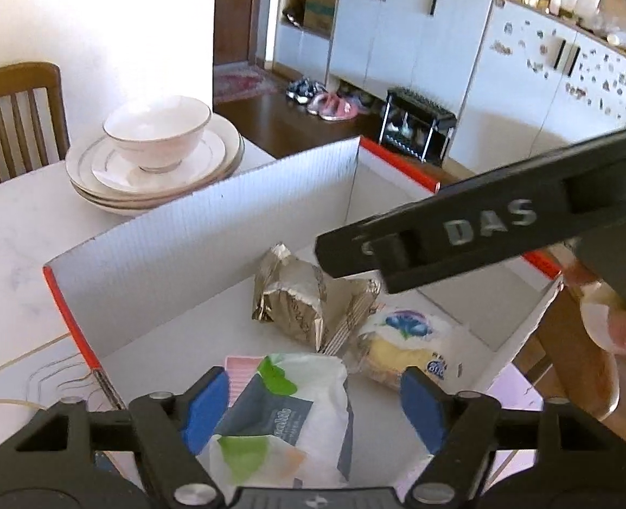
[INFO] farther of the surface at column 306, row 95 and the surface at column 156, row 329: surface at column 306, row 95
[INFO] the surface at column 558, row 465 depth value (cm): 5.8
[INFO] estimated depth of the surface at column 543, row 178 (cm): 8.4
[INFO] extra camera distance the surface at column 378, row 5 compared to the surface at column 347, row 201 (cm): 154.6
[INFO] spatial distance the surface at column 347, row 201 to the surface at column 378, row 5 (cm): 207.5
